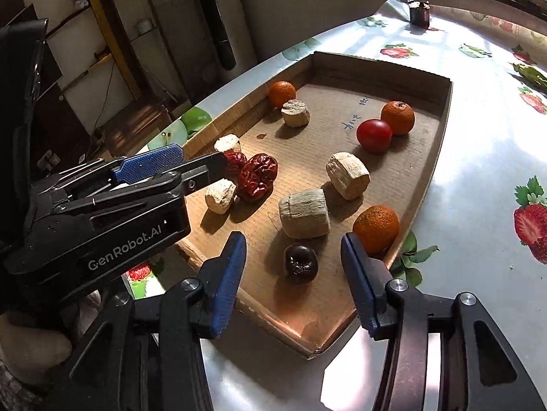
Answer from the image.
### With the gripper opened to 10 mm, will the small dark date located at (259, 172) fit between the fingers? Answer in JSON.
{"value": false}

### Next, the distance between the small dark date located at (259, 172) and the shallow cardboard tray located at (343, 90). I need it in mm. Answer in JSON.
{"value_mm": 176}

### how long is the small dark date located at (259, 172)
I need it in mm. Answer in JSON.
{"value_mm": 42}

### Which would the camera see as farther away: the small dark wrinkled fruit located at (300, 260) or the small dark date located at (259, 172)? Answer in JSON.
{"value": "small dark date"}

